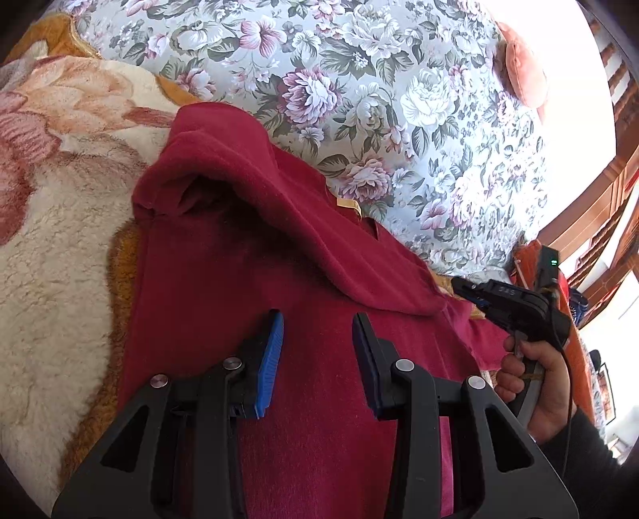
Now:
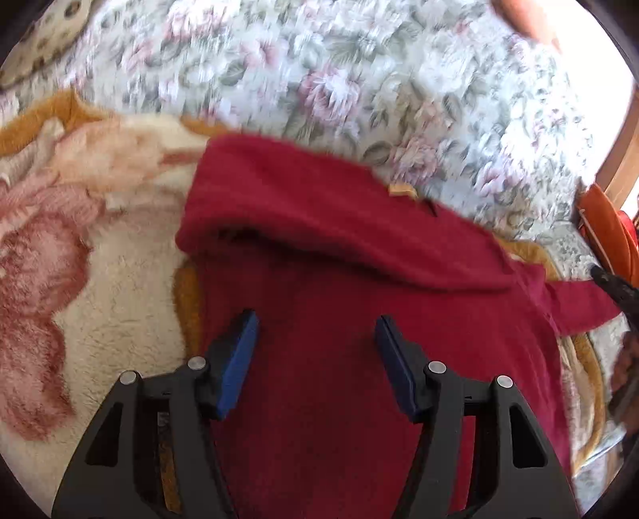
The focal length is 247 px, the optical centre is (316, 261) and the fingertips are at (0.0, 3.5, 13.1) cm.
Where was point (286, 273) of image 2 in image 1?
[234, 260]
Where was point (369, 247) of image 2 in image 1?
[324, 247]
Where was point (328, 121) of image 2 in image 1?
[296, 122]
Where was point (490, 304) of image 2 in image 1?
[417, 328]
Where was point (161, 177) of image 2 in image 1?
[122, 132]
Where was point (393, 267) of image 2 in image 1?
[338, 274]
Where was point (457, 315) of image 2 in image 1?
[383, 333]
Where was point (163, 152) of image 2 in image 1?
[130, 107]
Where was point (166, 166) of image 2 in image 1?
[129, 122]
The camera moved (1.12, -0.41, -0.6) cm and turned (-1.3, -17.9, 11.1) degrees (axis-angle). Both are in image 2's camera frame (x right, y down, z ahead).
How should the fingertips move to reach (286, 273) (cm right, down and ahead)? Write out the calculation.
In image 1: (234, 260)
Lens distortion: too large to triangulate
Estimated depth ≈ 13.6 cm
Right of the camera = (x − centre x) × depth ÷ focal length = (286 − 316) × 13.6 ÷ 247 = -1.7 cm
Down from the camera = (y − centre y) × depth ÷ focal length = (273 − 261) × 13.6 ÷ 247 = 0.7 cm
Offset = (right, down, depth) − fingertips = (-1.7, 0.7, 13.6) − (0.0, 3.5, 13.1) = (-1.7, -2.8, 0.5) cm
Would closing now pinch that exact spot? no
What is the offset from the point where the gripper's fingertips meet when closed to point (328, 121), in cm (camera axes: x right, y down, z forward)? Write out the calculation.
In image 1: (296, 122)
Lens distortion: too large to triangulate
Estimated depth ≈ 28.3 cm
Right of the camera ≈ 1.6 cm
Down from the camera ≈ -18.2 cm
Offset = (right, down, depth) − fingertips = (1.6, -18.2, 28.3) − (0.0, 3.5, 13.1) = (1.6, -21.7, 15.2) cm
Would closing now pinch that exact spot? no
